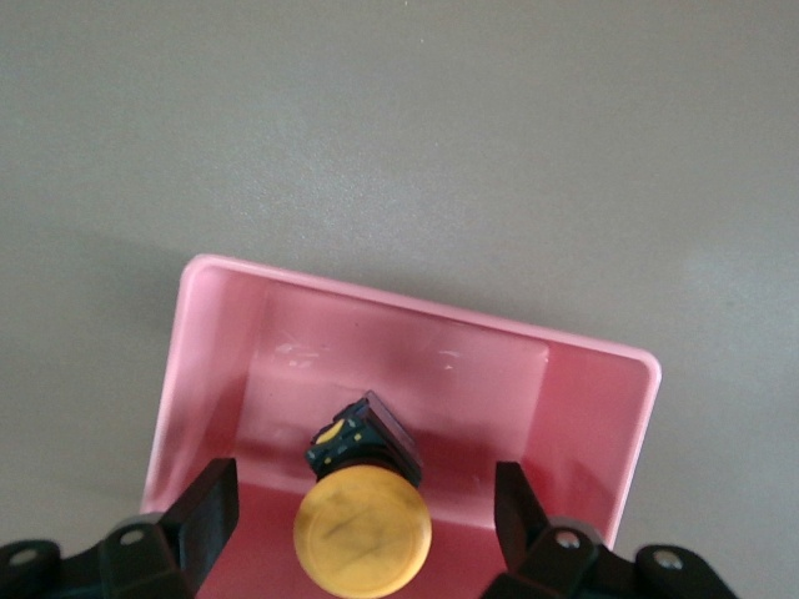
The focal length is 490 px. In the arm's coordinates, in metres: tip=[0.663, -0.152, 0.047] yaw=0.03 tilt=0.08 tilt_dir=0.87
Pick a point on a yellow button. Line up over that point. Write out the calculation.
Yellow button: at (363, 530)
Spot straight below the gripper: (370, 477)
Gap right in the image ≈ -0.002 m
Gap up in the image ≈ -0.002 m
Image right, in the arm's axes = (cos(yaw), sin(yaw)) = (cos(0.03), sin(0.03)) = (1.000, 0.030)
Image up, in the arm's axes = (-sin(yaw), cos(yaw)) = (-0.030, 1.000)
Move = gap right * image right + gap up * image up = -0.002 * (1.000, 0.030) + (-0.002) * (-0.030, 1.000) = (-0.002, -0.002) m
New position = tip + move = (0.663, -0.152) + (-0.002, -0.002) = (0.661, -0.154) m
Length of the move = sqrt((-0.002)^2 + (-0.002)^2) = 0.003 m
Lined up to begin with (within 0.02 m)? 0.003 < 0.02, so yes
